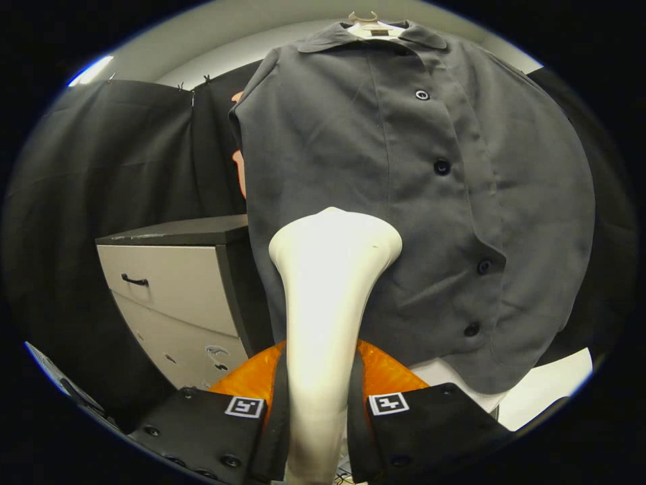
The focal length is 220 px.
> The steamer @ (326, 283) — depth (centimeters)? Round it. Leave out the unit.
12
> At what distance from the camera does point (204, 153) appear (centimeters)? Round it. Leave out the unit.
103
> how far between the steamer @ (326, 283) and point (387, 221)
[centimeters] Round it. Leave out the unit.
11
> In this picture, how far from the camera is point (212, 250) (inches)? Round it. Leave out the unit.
9
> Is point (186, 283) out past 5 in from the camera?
yes
